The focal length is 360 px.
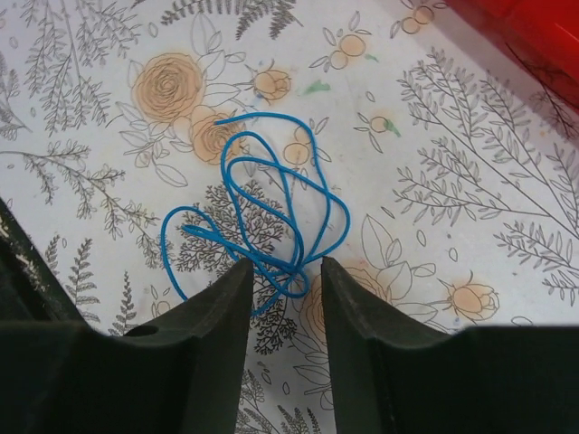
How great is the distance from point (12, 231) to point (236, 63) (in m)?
0.158

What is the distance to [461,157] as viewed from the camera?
0.162 m

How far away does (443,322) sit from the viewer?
0.156 meters

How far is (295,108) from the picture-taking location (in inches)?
6.97

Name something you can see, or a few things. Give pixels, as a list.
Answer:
- loose blue cable (263, 208)

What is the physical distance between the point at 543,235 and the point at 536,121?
5.1 centimetres

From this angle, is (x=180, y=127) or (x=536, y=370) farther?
(x=180, y=127)

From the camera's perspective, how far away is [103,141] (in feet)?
0.632

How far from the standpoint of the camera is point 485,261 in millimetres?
156

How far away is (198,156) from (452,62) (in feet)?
0.433

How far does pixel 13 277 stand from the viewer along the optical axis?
0.201m

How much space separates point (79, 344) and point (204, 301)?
6.0cm

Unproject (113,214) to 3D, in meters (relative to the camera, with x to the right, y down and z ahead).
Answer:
(-0.093, -0.003, 0.187)

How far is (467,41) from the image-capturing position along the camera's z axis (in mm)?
167

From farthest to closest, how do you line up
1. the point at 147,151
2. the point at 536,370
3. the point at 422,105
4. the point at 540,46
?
the point at 147,151, the point at 422,105, the point at 540,46, the point at 536,370

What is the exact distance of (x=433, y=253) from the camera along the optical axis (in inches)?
6.29

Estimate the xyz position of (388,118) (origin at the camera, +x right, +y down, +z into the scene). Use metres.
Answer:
(0.047, -0.049, 0.169)
